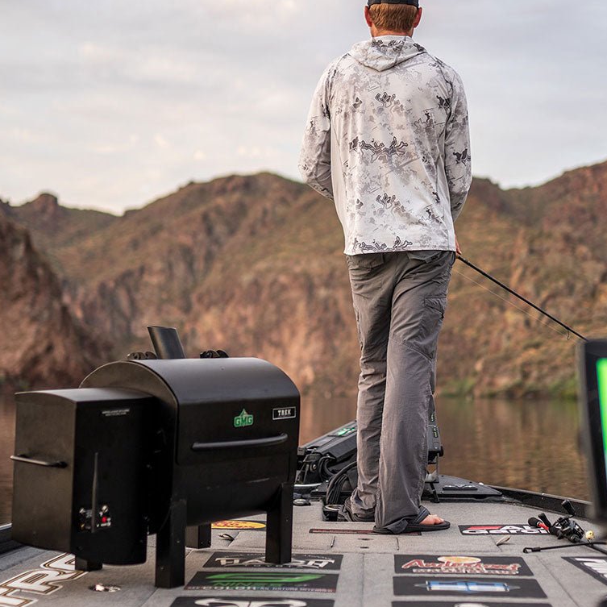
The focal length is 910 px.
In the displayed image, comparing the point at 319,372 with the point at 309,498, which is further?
the point at 319,372

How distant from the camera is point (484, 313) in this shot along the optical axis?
51262 mm

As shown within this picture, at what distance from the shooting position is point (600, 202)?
62.2 metres

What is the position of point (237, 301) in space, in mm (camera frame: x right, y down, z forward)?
(-4719, -122, 65290)

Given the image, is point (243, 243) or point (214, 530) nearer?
point (214, 530)

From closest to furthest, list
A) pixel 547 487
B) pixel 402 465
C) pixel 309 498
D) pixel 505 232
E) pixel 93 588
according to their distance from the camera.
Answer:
1. pixel 93 588
2. pixel 402 465
3. pixel 309 498
4. pixel 547 487
5. pixel 505 232

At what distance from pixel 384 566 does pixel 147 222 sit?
7553 centimetres

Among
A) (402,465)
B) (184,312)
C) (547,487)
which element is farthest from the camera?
(184,312)

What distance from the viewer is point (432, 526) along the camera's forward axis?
10.4 feet

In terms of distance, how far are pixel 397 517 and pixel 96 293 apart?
62843 millimetres

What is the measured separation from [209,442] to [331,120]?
149 centimetres

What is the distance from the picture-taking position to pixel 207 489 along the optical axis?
2.47m

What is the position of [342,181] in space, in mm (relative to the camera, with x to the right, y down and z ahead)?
(148, -456, 3403)

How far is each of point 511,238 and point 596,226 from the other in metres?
7.68

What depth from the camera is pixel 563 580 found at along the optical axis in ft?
7.86

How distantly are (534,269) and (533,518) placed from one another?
46.4m

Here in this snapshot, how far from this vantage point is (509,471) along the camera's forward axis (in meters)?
13.1

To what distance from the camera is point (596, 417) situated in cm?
151

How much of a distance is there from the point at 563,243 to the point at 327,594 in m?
50.9

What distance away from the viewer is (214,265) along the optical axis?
70520 mm

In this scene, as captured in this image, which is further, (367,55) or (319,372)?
(319,372)

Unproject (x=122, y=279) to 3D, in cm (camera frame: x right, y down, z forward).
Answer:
(-1304, -176, 6615)

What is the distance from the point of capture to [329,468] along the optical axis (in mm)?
4242
